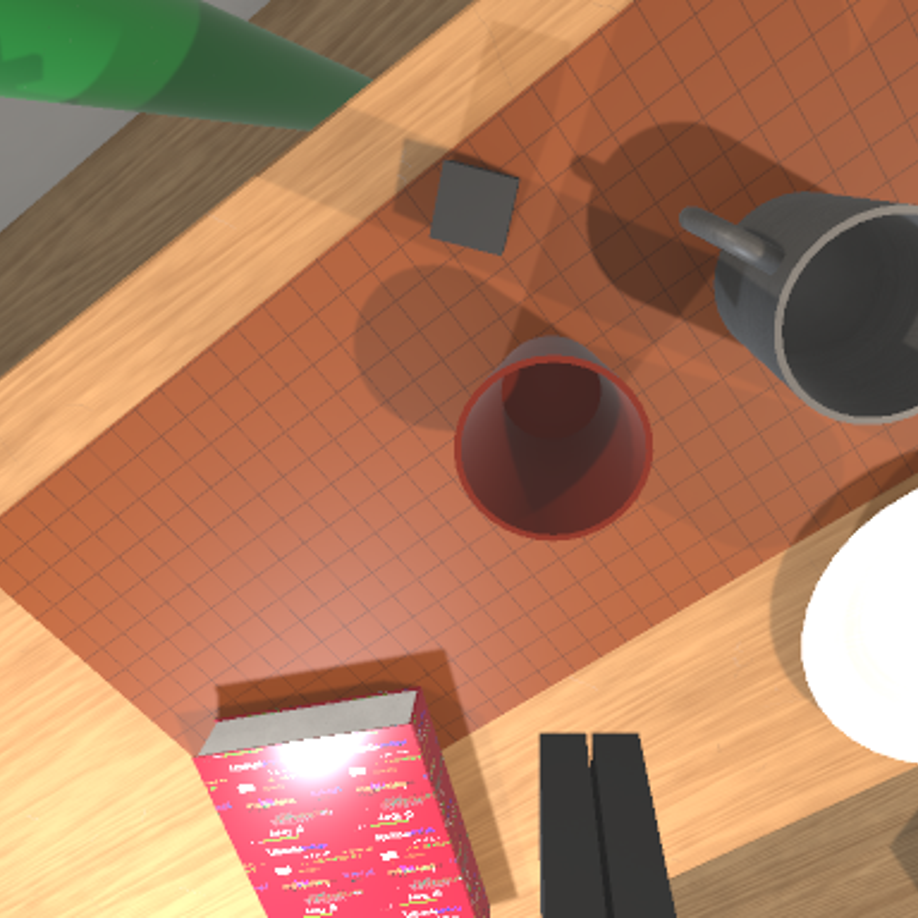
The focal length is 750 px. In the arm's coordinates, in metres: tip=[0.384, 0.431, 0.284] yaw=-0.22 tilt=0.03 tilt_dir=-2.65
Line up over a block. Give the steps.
Block: pixel (474, 206)
Spot straight below the gripper: (556, 346)
Gap right in the picture ≈ -0.038 m
Gap up in the picture ≈ 0.070 m
Picture right, in the arm's axes = (cos(yaw), sin(yaw)) = (cos(-0.22), sin(-0.22)) = (0.976, -0.218)
Picture up, in the arm's axes = (-sin(yaw), cos(yaw)) = (0.218, 0.976)
Move = gap right · picture right + gap up · picture up = -0.038 · (0.976, -0.218) + 0.070 · (0.218, 0.976) = (-0.022, 0.077) m
Target = tip + move = (0.384, 0.431) + (-0.022, 0.077) = (0.362, 0.508) m
Length of the move = √((-0.022)² + 0.077²) = 0.080 m
Lined up to begin with (within 0.02 m)? 0.080 ≥ 0.02, so no
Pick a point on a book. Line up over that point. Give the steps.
Book: pixel (345, 809)
Spot straight below the gripper: (556, 346)
Gap right in the picture ≈ -0.129 m
Gap up in the picture ≈ -0.287 m
Picture right, in the arm's axes = (cos(yaw), sin(yaw)) = (cos(-0.22), sin(-0.22)) = (0.976, -0.218)
Picture up, in the arm's axes = (-sin(yaw), cos(yaw)) = (0.218, 0.976)
Move = gap right · picture right + gap up · picture up = -0.129 · (0.976, -0.218) + (-0.287) · (0.218, 0.976) = (-0.188, -0.252) m
Target = tip + move = (0.384, 0.431) + (-0.188, -0.252) = (0.196, 0.179) m
Length of the move = √((-0.188)² + (-0.252)²) = 0.314 m
Lined up to begin with (within 0.02 m)? 0.314 ≥ 0.02, so no
